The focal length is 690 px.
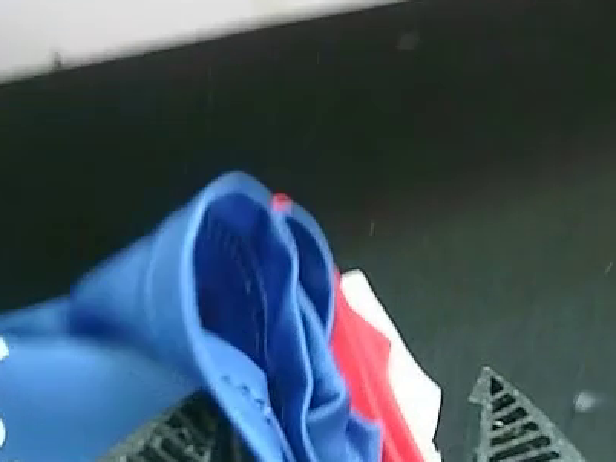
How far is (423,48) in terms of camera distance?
0.333 meters

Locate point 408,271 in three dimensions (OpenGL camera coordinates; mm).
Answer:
(40, -16, -278)

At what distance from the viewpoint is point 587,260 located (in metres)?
0.288

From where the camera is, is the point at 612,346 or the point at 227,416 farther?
the point at 612,346

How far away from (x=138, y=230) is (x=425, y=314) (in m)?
0.118

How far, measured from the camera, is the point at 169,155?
29.4 centimetres

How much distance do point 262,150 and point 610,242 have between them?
0.149 m

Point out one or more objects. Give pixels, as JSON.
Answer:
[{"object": "red shirt", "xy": [383, 407]}]

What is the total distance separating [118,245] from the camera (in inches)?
10.69

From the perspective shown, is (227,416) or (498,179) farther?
(498,179)

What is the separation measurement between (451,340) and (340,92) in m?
0.122

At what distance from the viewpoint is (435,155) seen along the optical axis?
30.6 centimetres

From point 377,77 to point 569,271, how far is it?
120 mm

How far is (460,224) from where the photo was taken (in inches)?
11.45

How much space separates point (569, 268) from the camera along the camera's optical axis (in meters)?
0.285

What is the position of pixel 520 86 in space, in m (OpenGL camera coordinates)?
(0.097, 0.066, -0.328)

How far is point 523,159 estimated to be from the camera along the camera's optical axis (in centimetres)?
30.9
